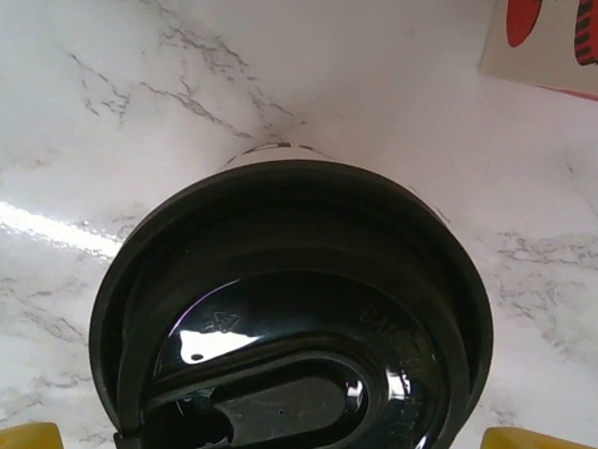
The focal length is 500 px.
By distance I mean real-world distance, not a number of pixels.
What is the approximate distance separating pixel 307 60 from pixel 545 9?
0.080 m

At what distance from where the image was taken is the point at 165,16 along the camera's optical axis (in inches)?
7.25

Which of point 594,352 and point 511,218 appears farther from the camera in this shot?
point 594,352

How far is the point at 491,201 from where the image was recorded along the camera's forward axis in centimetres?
21.6

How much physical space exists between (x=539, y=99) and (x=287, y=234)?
15.8cm

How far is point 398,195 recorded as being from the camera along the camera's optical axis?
0.320ft

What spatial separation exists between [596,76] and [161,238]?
11.6 centimetres

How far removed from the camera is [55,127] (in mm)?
194

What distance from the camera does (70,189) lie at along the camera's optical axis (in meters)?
0.203

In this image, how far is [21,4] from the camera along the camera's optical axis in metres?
0.180

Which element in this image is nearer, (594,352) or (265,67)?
(265,67)

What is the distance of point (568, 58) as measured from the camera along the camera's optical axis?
0.475 ft

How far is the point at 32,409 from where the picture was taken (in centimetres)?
23.9

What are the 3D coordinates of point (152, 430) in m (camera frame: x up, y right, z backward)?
(-0.040, -0.028, -0.092)

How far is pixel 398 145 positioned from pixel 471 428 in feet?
0.509

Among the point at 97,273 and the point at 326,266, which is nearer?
the point at 326,266

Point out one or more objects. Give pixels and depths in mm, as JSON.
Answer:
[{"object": "black lid", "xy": [288, 341], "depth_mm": 92}]

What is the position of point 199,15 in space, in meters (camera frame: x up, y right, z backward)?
(0.077, -0.037, -0.185)
